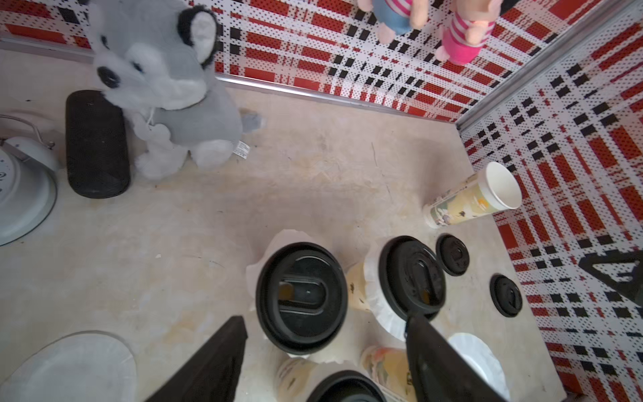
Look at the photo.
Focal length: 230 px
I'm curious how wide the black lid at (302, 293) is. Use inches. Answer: It's about 3.2 in across.
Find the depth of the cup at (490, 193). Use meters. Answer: Around 0.396 m.
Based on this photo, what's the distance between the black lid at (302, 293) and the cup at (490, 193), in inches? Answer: It's about 14.8 in.
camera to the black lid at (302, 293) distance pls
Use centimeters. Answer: It's 19.8 cm away.
